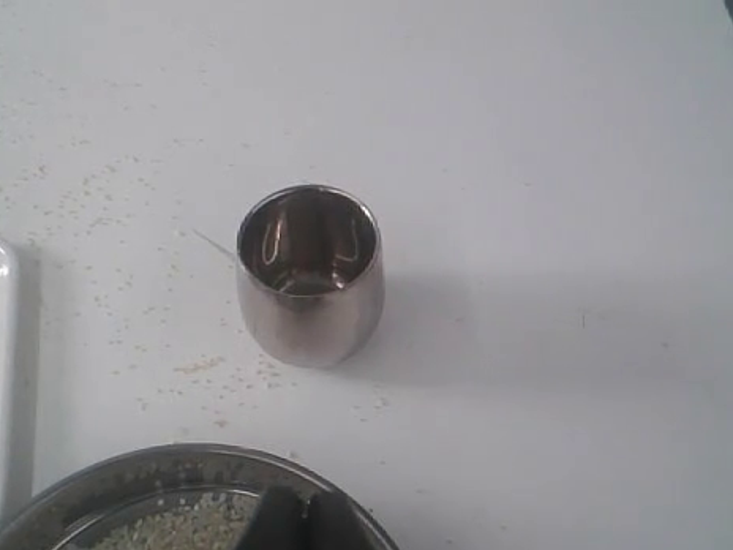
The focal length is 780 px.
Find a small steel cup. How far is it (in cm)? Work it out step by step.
Pixel: (307, 244)
Edges: (310, 185), (310, 365)
Span in pixels = 365 - 185 = 180 px
True span: about 9.0 cm
Depth = focal length * true span / span in pixels = 780 * 9.0 / 180 = 39.0 cm
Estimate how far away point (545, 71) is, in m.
0.521
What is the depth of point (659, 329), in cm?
41.6
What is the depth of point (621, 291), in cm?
42.9
